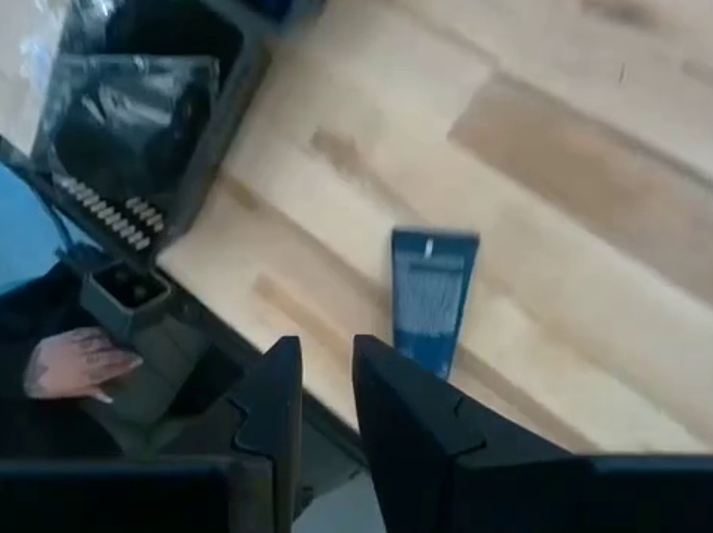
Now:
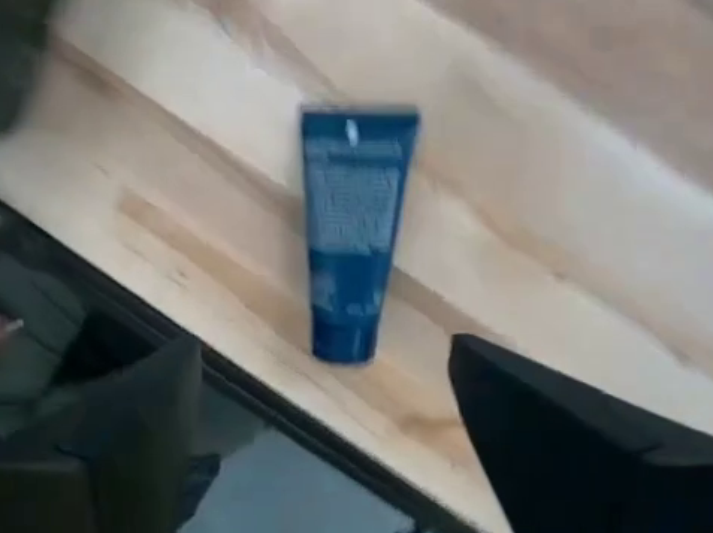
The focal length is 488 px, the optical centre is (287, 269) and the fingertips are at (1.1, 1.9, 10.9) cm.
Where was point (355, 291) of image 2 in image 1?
[426, 361]
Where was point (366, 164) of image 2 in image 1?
[439, 271]
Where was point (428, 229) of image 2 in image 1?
[484, 319]
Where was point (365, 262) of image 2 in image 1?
[435, 339]
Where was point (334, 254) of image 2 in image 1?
[412, 333]
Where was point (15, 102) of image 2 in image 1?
[193, 215]
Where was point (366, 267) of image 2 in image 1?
[436, 343]
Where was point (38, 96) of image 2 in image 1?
[208, 212]
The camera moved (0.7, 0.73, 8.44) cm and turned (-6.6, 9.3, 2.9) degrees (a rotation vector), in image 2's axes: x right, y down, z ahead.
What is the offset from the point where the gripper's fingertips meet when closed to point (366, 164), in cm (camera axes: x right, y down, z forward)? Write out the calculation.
In image 1: (439, 271)
Lens distortion: small
With the camera's turn undone = (439, 271) rotated by (6.6, -9.3, -2.9) degrees = (355, 210)
Shift in y = 210 - 164 = 46 px
Pixels from centre = 210 - 269 = -59 px
Depth = (focal length * move down - pixels from centre * move ahead) / shift = (488 * 0.73 - (-59) * 8.44) / 46 = (356.24 - (-497.96)) / 46 = 854.2 / 46 = 18.6 cm
Right of the camera = (x - centre x) * depth / focal length = (366 - 287) * 18.6 / 488 = 3.0 cm
Down from the camera = (y - centre y) * depth / focal length = (164 - 269) * 18.6 / 488 = -4.0 cm
From the fingertips = (right, down, depth) - fingertips = (3.0, -4.0, 18.6) - (1.1, 1.9, 10.9) = (1.9, -5.9, 7.7) cm
Is that point where the fingertips would close? no
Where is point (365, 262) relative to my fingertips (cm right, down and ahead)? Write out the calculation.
In image 1: (435, 339)
Lens distortion: small, but there's too little parallax to triangulate reliably
Depth by eye ≈ 19.3 cm
Right of the camera = (x - centre x) * depth / focal length = (365 - 287) * 19.3 / 488 = 3.1 cm
Down from the camera = (y - centre y) * depth / focal length = (262 - 269) * 19.3 / 488 = -0.3 cm
From the fingertips = (right, down, depth) - fingertips = (3.1, -0.3, 19.3) - (1.1, 1.9, 10.9) = (2.0, -2.2, 8.4) cm
Is that point where the fingertips would close? no
